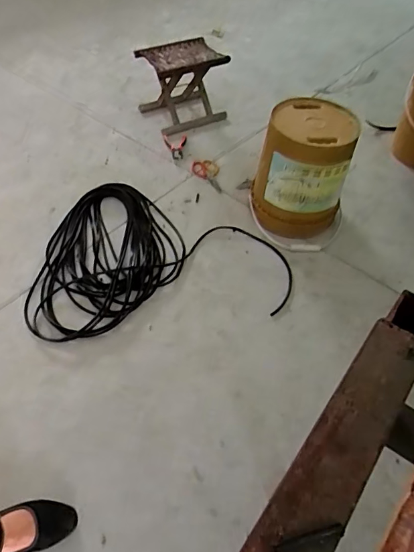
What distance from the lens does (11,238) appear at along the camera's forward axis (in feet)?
4.282

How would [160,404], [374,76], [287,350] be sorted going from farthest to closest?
[374,76] → [287,350] → [160,404]

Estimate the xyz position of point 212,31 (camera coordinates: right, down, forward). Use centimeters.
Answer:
(2.8, -120.4, 214.9)

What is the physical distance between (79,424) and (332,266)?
0.859 m

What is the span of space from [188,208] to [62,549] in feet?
3.365

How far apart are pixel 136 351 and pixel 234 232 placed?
50.3cm

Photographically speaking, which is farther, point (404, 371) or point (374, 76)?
point (374, 76)

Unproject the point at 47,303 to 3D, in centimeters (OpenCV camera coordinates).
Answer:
(-45.5, 7.8, 124.6)

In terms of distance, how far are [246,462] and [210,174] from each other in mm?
1019

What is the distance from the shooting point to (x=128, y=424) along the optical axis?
106.7 cm

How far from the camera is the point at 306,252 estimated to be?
1.403 meters

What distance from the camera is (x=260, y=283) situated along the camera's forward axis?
1328 millimetres

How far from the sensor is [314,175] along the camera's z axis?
4.094 feet

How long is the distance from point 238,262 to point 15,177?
83.0cm

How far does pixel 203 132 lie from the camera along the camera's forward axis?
5.971ft

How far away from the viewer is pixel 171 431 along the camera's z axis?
3.446ft

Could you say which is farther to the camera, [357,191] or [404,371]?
[357,191]

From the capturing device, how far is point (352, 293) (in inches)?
50.85

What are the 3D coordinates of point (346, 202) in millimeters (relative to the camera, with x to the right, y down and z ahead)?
(518, -274, 1624)

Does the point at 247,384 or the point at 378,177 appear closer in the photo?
the point at 247,384

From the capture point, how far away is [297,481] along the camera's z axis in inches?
12.15

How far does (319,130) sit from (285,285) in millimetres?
466

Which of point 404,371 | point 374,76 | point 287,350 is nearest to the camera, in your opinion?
point 404,371
